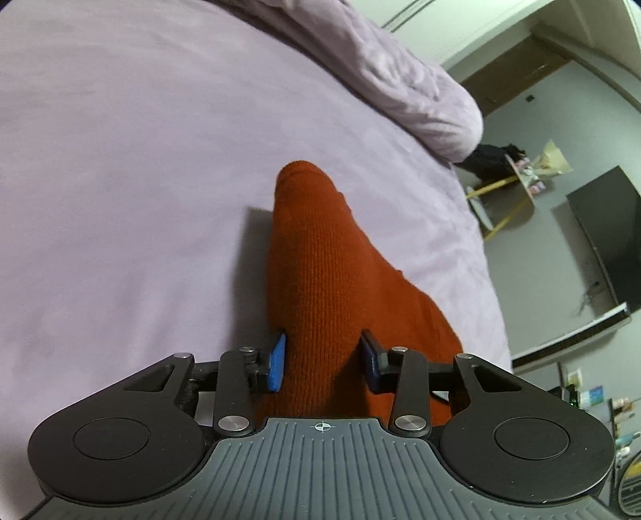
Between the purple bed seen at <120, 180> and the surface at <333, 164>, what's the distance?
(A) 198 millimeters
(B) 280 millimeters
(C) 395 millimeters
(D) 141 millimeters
B
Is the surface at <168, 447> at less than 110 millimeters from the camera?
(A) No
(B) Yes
B
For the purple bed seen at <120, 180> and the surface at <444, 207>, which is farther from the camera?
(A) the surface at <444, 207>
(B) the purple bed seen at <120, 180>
A
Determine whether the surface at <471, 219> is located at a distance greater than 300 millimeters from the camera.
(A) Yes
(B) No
A
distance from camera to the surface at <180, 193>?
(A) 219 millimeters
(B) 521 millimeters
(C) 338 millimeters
A
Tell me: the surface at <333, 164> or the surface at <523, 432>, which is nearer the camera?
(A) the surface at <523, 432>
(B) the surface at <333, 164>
A
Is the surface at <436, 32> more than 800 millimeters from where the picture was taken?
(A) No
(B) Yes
B
